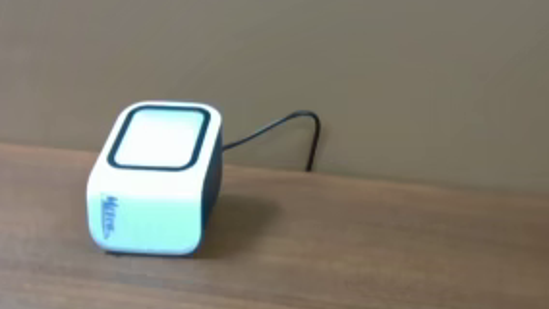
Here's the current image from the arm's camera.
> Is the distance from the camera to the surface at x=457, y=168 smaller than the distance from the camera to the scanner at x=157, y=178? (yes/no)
No
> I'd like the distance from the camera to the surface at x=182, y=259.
491 mm
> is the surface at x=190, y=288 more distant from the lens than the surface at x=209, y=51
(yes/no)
No
